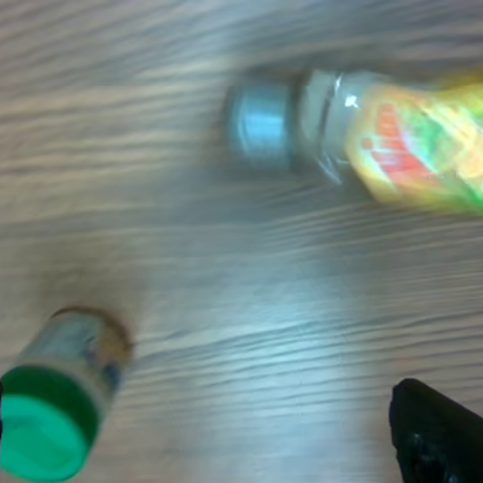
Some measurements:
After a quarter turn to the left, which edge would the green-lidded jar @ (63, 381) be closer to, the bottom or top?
bottom
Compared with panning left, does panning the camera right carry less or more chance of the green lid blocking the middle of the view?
less
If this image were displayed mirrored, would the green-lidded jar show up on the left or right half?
right
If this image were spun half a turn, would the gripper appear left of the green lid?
yes
